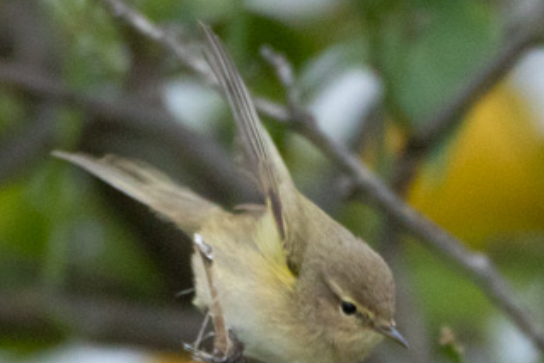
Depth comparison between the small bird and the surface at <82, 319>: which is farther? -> The surface at <82, 319>.
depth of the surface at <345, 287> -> Approximately 68 cm.
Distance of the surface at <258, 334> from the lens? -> Approximately 67 cm.
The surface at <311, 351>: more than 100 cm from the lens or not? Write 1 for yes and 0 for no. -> 0
